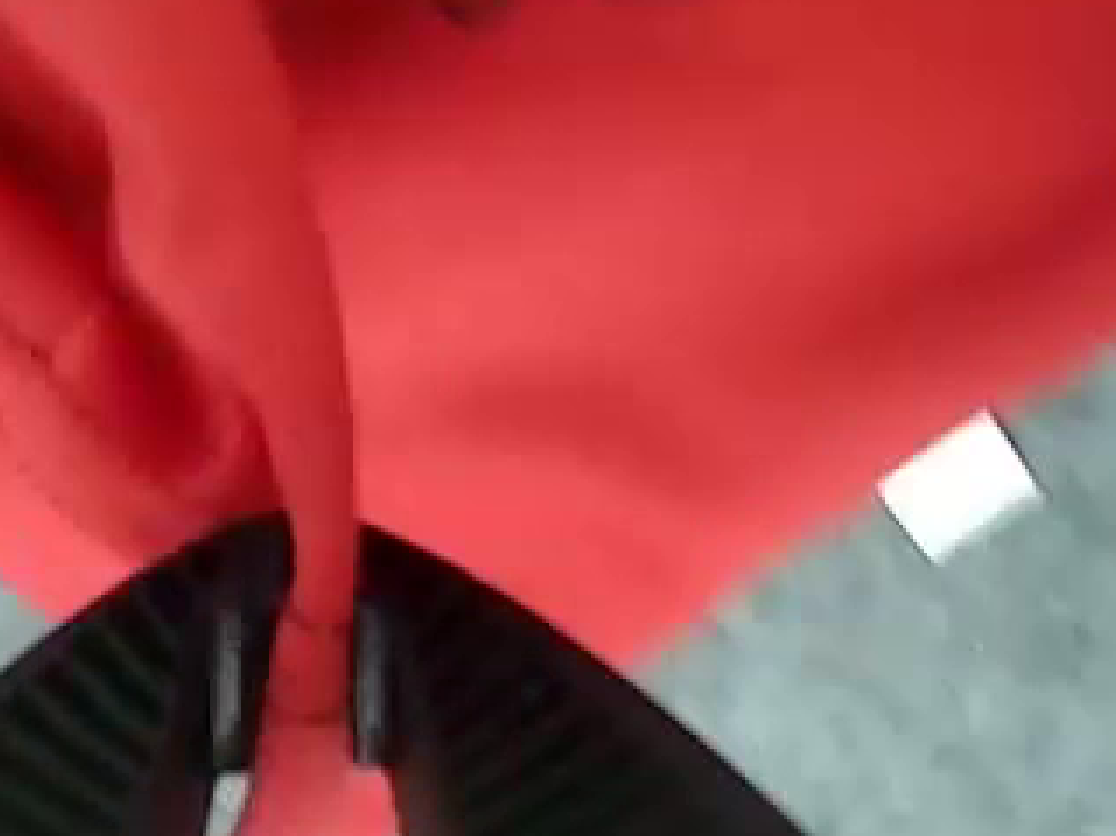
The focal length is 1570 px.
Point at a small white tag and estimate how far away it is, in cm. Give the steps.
Pixel: (963, 480)
Edge pixels: (904, 526), (1015, 452)
Span in pixels = sqrt((1015 - 904)^2 + (526 - 452)^2) = 133 px
Real span ≈ 1.4 cm
Distance from the camera = focal length * real span / span in pixels = 1570 * 1.4 / 133 = 16.5 cm
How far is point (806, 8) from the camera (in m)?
0.149
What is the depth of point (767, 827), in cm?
9.1
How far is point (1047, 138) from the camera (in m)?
0.151
